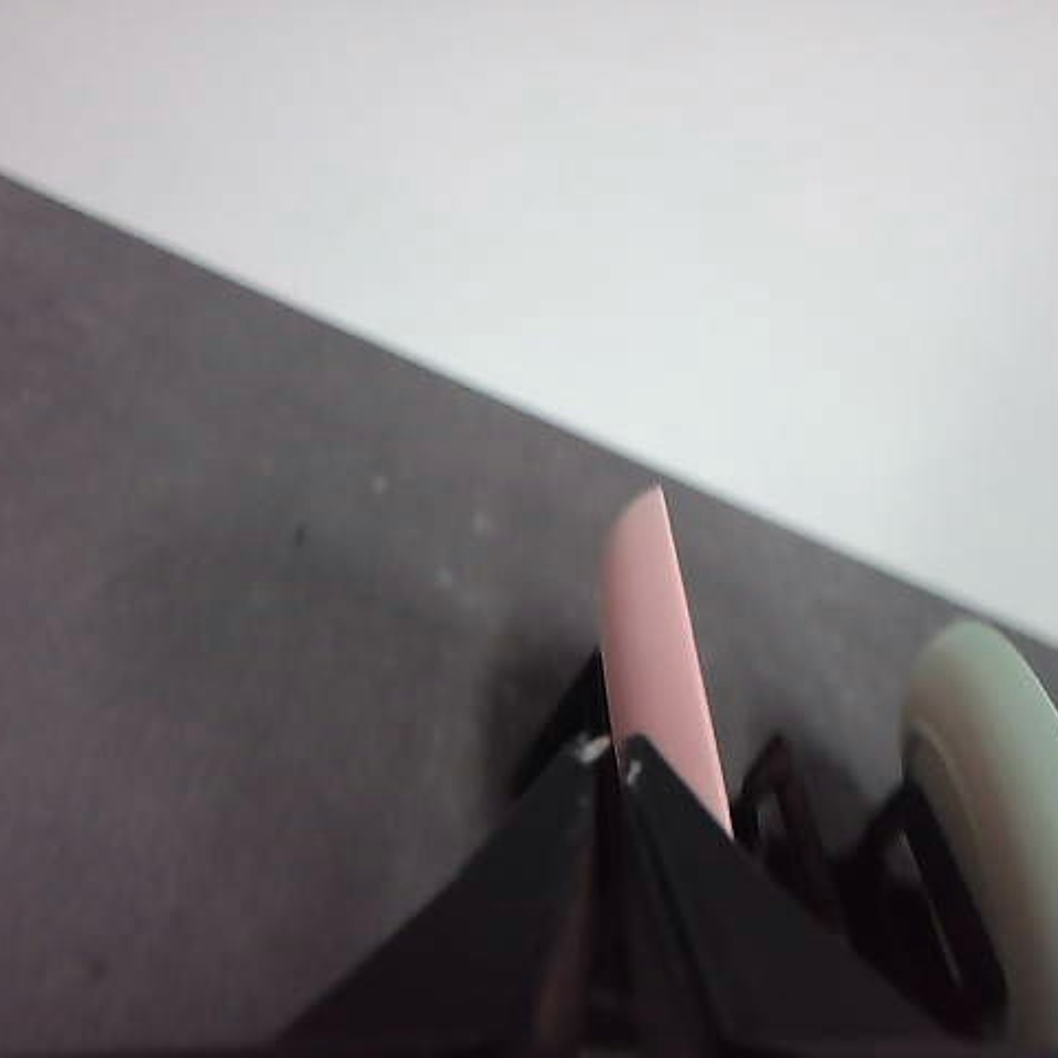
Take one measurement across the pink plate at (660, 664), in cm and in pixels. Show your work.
Real size ≈ 2.9 cm
Opposite edges: (605, 678), (700, 659)
Size in the image = √((700 − 605)² + (678 − 659)²) = 97 px
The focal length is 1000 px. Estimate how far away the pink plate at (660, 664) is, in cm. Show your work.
Depth = focal length × real size / size in the image = 1000 × 2.9 / 97 = 29.9 cm
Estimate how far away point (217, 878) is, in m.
0.33
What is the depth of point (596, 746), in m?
0.12
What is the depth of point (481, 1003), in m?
0.07
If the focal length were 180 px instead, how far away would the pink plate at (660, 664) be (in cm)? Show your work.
Depth = focal length × real size / size in the image = 180 × 2.9 / 97 = 5.4 cm
